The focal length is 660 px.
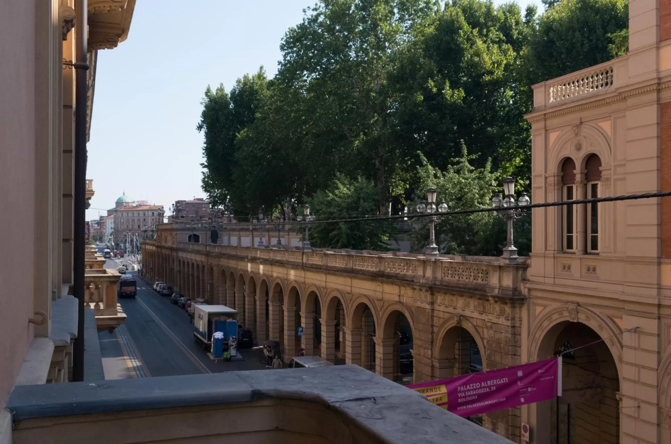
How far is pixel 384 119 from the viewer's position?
139 ft

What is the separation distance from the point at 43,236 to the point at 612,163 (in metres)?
15.0

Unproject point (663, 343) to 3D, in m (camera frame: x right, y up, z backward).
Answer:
(7.46, -2.77, -15.05)

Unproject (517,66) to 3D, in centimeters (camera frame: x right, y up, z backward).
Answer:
(1014, 866, -3688)

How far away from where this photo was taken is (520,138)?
37438 millimetres

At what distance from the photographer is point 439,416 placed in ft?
9.70

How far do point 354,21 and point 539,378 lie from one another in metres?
32.0

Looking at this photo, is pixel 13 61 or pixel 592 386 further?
pixel 592 386

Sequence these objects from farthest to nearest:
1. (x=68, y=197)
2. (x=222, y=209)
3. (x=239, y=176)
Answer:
(x=222, y=209) > (x=239, y=176) > (x=68, y=197)

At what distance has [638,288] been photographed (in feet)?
50.9

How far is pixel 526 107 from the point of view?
37844 mm

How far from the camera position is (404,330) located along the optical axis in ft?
144

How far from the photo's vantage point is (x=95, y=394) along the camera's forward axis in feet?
10.4

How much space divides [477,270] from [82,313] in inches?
579

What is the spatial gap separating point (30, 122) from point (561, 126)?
16515 mm

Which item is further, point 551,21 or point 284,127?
point 284,127

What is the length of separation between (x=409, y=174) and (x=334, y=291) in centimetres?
1303

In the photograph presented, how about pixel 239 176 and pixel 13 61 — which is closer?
pixel 13 61

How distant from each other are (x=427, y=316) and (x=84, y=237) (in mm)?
17206

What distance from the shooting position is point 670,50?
49.9 ft

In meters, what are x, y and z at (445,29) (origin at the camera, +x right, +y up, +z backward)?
(6.47, 11.32, -38.81)

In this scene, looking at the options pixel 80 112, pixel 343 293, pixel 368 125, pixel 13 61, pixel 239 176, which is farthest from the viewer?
pixel 239 176

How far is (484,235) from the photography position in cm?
2877
